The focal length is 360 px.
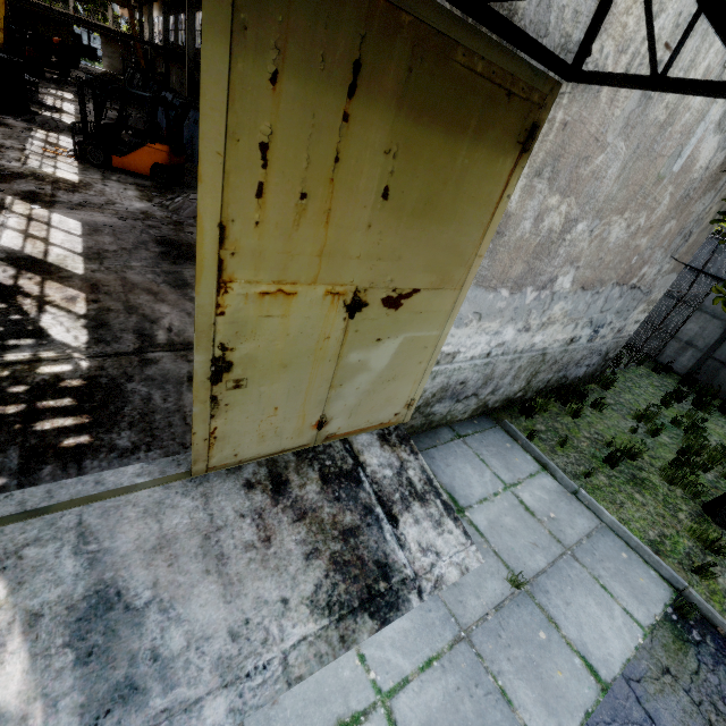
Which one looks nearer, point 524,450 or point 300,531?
point 300,531

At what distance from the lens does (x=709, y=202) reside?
6.19 meters

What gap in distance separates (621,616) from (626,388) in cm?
689

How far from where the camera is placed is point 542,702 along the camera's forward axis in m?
3.18

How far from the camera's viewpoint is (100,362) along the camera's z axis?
178 inches

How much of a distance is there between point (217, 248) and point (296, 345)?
1108 mm

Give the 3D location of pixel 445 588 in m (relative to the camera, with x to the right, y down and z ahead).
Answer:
(0.86, 2.34, 3.78)

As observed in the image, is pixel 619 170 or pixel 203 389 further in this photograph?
pixel 619 170

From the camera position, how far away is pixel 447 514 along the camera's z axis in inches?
173

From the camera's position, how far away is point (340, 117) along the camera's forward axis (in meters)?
2.34

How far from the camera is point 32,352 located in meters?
4.36

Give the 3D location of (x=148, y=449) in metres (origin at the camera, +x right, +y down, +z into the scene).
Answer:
(-2.19, 0.89, 3.71)

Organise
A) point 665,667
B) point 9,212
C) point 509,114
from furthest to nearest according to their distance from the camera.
point 9,212 → point 665,667 → point 509,114

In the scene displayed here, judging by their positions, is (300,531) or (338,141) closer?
(338,141)

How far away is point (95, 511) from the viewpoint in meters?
3.11

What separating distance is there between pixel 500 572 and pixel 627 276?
210 inches

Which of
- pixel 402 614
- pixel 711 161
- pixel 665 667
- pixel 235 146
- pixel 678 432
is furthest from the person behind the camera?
pixel 678 432

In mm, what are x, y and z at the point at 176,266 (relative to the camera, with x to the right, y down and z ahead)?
(-3727, -1937, 7250)

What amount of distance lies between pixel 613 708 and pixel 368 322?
4.17 meters

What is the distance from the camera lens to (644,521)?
17.8ft

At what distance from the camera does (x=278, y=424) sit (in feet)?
12.4

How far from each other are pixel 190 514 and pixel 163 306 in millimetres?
3834

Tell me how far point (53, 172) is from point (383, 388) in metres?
11.6
